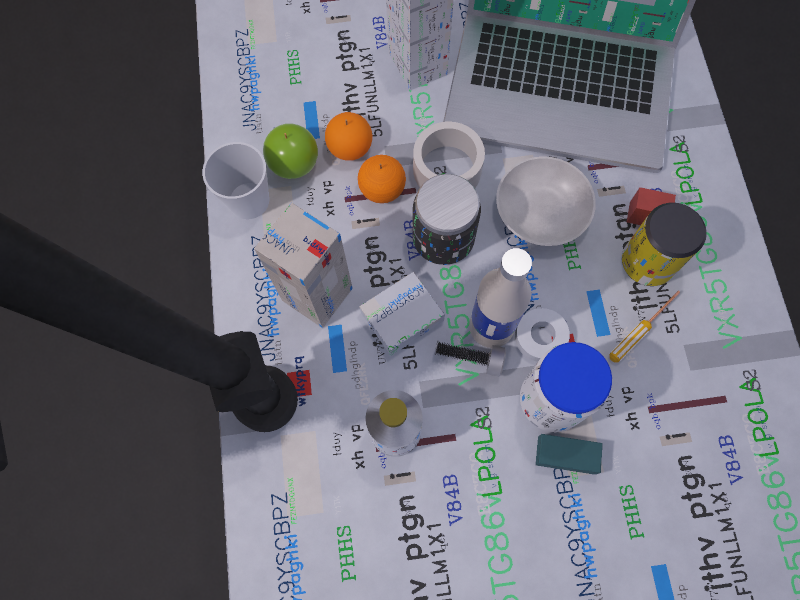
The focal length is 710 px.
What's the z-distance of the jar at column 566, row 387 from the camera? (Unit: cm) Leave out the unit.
77.2
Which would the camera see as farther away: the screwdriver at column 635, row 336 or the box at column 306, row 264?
screwdriver
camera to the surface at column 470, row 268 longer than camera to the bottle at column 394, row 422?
yep
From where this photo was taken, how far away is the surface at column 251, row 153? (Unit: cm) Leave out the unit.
94.1
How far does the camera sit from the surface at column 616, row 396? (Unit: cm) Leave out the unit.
90.7
